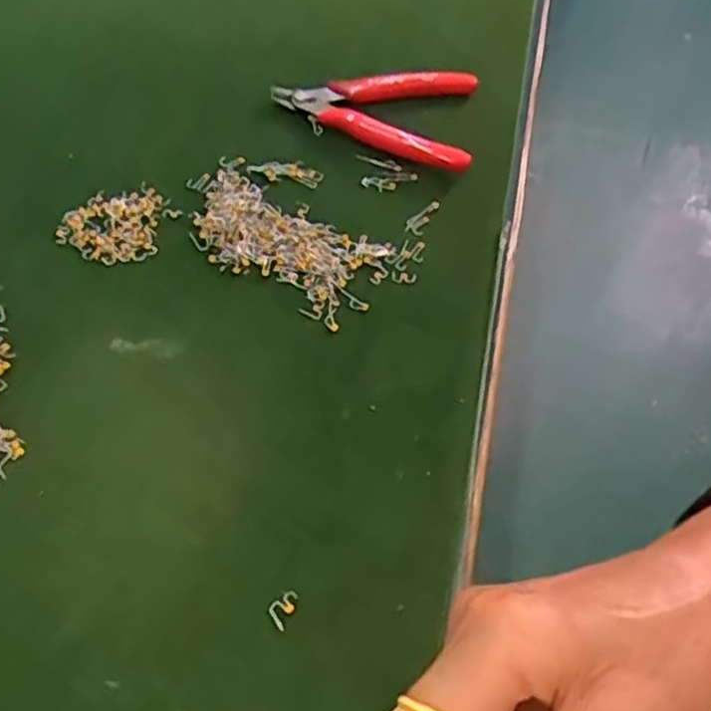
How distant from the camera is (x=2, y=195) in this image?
403 mm

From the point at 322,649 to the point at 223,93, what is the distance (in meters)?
0.32

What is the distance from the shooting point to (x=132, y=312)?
1.207 feet

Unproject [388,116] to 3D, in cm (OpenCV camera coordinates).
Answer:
(2.0, -14.5, 45.8)

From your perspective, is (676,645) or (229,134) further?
(229,134)

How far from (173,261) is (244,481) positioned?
0.13 m

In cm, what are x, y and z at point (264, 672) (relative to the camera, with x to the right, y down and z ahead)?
(-3.4, 12.0, 28.7)

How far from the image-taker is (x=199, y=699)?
0.28m

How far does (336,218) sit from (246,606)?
21.6cm

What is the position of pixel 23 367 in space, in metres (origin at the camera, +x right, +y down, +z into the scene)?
(-0.152, 0.006, 0.349)

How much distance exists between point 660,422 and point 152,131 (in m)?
0.95

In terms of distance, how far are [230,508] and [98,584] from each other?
0.06m

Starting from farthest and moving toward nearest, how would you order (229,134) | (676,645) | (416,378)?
(229,134) > (416,378) > (676,645)

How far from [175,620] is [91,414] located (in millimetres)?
101

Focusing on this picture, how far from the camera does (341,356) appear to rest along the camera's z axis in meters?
0.36

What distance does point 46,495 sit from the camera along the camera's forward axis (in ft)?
1.05

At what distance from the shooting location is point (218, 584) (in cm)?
30.4

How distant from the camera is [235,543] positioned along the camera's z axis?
31.3cm

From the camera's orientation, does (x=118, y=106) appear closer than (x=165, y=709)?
No

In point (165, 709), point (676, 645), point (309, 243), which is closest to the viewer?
point (676, 645)

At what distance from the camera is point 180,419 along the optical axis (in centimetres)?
33.9

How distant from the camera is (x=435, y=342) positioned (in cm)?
37.1

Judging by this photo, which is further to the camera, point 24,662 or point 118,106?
point 118,106
